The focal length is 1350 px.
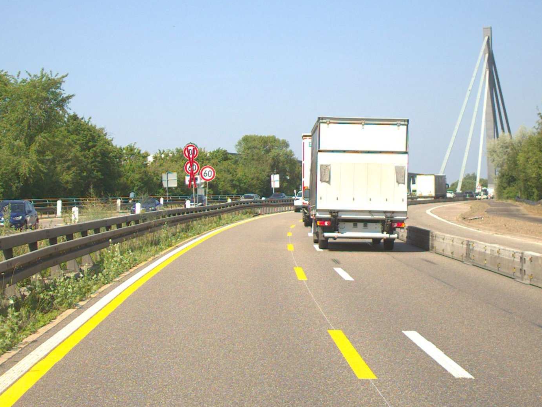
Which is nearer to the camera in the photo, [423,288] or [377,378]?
[377,378]

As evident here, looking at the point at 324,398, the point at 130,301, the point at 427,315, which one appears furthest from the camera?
the point at 130,301

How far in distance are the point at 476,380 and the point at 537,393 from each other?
692 mm

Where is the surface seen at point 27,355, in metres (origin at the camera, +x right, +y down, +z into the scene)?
(-2.19, 1.36, 12.09)

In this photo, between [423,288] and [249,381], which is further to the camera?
[423,288]

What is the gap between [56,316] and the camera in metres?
15.2

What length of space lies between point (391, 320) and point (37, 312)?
4163 mm

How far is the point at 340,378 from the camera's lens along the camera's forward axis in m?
11.0

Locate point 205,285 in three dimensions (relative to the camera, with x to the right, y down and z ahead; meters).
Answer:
(-1.02, 1.28, 21.09)

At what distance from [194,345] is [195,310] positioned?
3.73 meters

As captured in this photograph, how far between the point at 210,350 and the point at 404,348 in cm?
190

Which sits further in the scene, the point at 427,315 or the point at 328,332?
the point at 427,315

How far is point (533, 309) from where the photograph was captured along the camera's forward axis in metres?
17.7

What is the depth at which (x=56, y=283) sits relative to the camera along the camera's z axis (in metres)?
17.5

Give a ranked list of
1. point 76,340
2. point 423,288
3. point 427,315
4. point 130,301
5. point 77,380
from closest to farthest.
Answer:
point 77,380, point 76,340, point 427,315, point 130,301, point 423,288

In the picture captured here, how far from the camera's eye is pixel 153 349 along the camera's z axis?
12.8 m

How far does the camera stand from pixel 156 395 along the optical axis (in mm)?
10016

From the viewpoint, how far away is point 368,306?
17.9 m

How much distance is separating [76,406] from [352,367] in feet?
10.4

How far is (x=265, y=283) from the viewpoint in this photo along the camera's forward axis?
2172 centimetres

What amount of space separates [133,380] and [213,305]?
6.85 m

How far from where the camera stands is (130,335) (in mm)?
13911

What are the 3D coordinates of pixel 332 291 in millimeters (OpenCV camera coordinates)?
(915, 1310, 20305)
